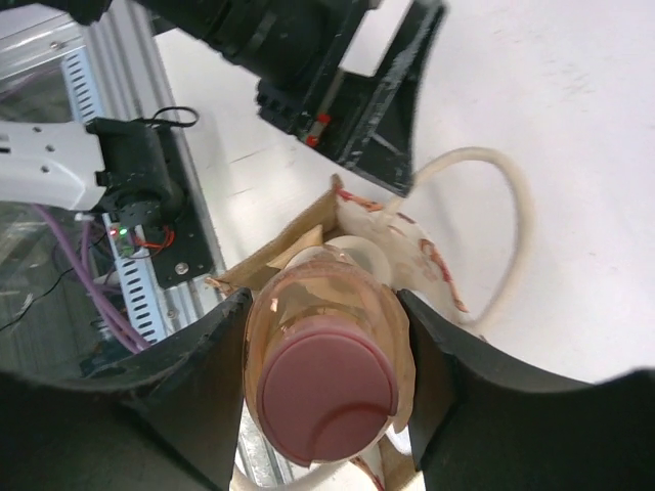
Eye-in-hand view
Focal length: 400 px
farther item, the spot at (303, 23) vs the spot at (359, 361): spot at (303, 23)
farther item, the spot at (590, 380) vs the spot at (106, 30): spot at (106, 30)
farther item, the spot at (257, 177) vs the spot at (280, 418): spot at (257, 177)
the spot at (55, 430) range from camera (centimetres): 4.6
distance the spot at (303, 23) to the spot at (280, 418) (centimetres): 21.1
